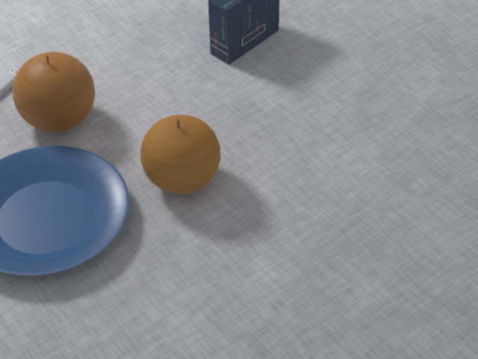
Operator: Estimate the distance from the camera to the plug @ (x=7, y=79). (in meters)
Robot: Roughly 1.050 metres from the viewpoint.
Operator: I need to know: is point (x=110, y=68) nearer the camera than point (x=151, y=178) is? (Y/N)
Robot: N
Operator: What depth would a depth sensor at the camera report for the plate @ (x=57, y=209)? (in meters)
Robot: 0.929 metres from the camera.
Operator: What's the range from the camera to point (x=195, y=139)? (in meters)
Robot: Looks like 0.902 metres.
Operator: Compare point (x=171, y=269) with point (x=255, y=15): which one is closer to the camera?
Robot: That's point (x=171, y=269).
